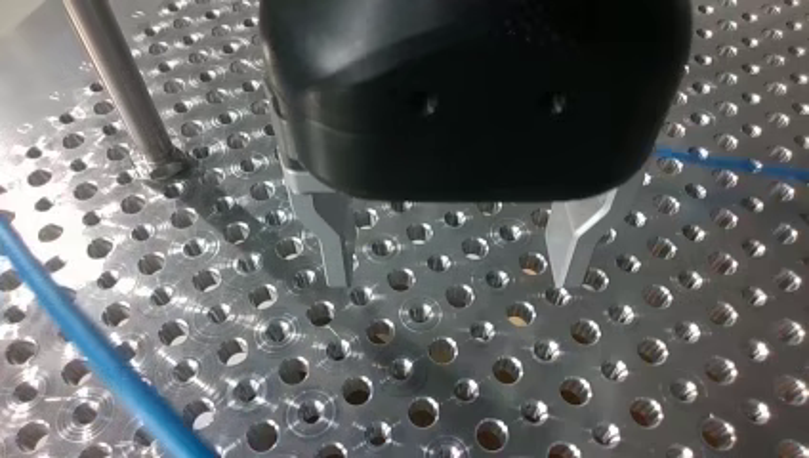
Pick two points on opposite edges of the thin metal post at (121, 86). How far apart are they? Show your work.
Real span ≈ 1.1 cm
Endpoints: (109, 92), (142, 77)
Span in the image = √((142 - 109)² + (92 - 77)²) = 36 px
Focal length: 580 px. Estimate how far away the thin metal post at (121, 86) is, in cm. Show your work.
Distance = focal length × real span / span in the image = 580 × 1.1 / 36 = 17.7 cm
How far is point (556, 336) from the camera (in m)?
0.18
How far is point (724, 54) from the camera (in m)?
0.26
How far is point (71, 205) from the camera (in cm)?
20.7
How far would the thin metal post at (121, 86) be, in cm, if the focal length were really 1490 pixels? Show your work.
Distance = focal length × real span / span in the image = 1490 × 1.1 / 36 = 45.5 cm
